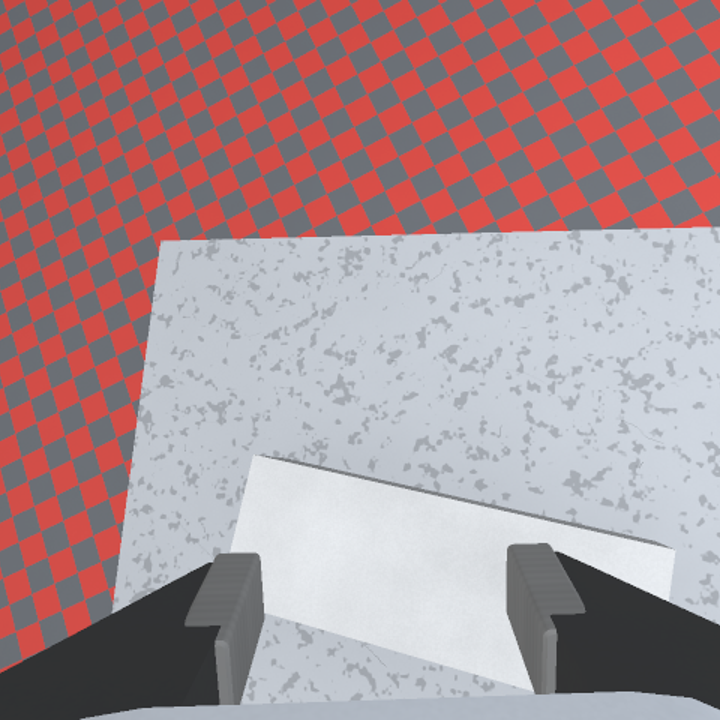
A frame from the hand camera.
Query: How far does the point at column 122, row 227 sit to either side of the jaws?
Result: Approximately 5 in to the left.
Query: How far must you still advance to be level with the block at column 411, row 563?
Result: The block at column 411, row 563 is 3 in ahead.
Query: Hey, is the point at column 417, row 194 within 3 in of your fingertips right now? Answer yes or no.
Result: no
